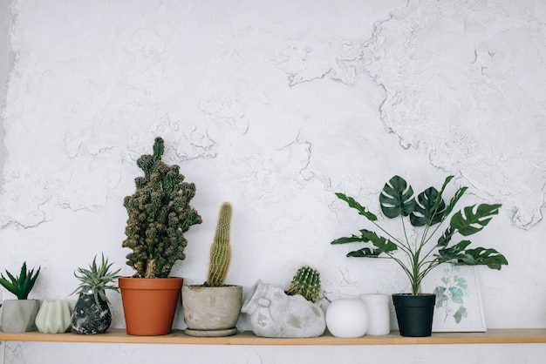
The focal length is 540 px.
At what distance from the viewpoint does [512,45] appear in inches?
71.6

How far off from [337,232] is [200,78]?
2.27 ft

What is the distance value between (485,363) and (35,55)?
5.87ft

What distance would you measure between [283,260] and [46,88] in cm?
99

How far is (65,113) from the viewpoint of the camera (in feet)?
5.97

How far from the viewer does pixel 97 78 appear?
1.83m

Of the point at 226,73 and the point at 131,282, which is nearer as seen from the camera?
the point at 131,282

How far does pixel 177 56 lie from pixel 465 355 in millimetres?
1349

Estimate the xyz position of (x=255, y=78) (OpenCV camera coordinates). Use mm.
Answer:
(-58, -350, 1816)

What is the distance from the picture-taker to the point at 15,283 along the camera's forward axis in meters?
1.66

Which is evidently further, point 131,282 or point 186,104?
point 186,104

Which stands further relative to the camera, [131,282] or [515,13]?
[515,13]

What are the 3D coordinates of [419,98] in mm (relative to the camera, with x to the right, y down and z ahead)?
(493, -279, 1801)

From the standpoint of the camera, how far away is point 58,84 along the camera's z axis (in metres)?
1.83

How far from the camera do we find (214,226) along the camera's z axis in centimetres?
174

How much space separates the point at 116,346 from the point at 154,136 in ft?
2.26

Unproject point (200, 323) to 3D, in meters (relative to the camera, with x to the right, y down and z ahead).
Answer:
(-0.21, 0.40, 1.52)

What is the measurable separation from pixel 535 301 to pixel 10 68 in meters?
1.89

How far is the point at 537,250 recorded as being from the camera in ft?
5.66

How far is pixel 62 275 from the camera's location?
5.72 ft

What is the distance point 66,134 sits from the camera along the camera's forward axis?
71.3 inches
